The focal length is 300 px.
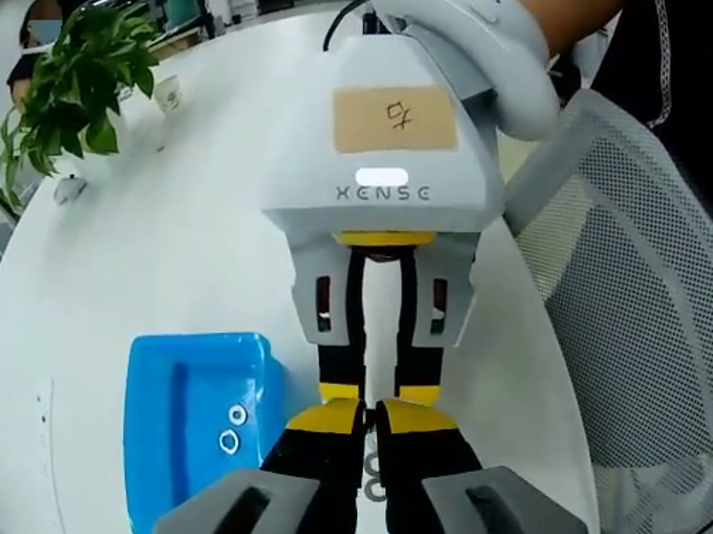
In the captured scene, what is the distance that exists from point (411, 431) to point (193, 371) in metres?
0.211

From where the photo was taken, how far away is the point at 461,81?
57 mm

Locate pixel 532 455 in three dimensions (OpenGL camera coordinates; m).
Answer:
(0.129, -0.142, -0.161)

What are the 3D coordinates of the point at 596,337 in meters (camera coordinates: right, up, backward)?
(0.250, -0.076, -0.233)

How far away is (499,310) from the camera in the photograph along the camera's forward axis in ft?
0.751

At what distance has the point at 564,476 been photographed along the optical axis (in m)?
0.144

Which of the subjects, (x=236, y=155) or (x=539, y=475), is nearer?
(x=539, y=475)

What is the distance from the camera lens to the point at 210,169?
370 millimetres

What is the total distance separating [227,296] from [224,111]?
1.343ft

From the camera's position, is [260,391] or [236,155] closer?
[260,391]

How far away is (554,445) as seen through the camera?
6.34 inches

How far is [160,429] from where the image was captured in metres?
0.177

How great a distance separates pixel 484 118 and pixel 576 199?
24.2 centimetres

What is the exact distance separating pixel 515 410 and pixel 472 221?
19.4 cm

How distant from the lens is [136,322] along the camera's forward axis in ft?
0.817

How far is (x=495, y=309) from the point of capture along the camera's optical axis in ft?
0.754

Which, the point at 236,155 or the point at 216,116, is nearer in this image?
the point at 236,155

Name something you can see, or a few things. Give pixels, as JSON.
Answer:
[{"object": "mesh chair", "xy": [647, 350]}]
